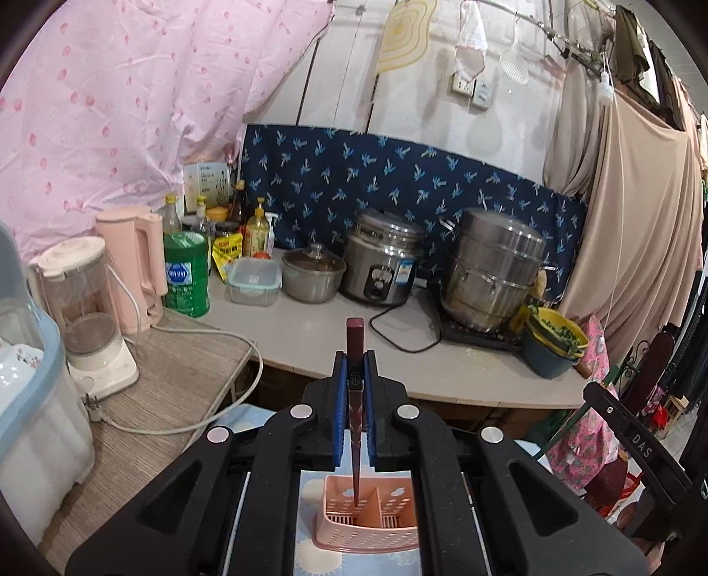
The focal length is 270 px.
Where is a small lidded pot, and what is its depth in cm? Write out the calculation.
Pixel: (313, 274)
Edge pixels: (281, 263), (340, 283)
Size in pixels = √((340 - 281)² + (283 - 263)²) = 62 px
Actual size ≈ 17.8 cm
Depth = focal length · actual size / size in pixels = 270 · 17.8 / 62 = 77.5 cm
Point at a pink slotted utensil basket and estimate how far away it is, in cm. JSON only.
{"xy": [369, 519], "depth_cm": 23.8}
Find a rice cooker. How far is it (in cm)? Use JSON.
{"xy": [383, 263], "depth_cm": 75.0}
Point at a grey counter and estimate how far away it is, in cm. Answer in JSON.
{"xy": [309, 327], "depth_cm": 66.0}
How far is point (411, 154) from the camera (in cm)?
86.8
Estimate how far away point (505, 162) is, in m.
0.937
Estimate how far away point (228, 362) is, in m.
0.449
